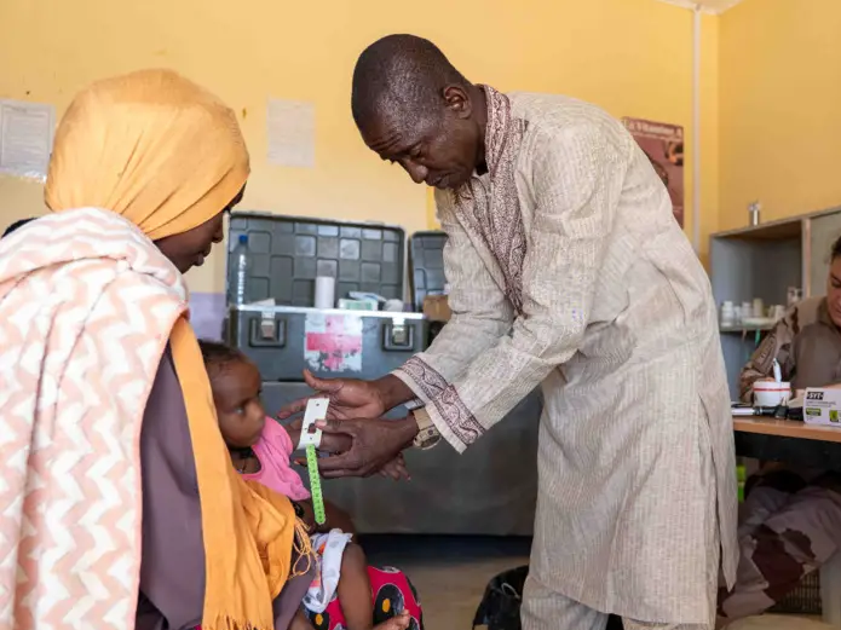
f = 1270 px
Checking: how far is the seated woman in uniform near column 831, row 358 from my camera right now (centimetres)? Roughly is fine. 320 cm
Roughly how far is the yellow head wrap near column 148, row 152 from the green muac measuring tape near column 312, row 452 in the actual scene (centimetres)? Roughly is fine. 55 cm
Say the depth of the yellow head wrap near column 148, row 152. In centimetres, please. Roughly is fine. 172 cm
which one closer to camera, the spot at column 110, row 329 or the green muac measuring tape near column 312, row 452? The spot at column 110, row 329
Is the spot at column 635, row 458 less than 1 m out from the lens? No
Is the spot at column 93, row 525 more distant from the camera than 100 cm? Yes
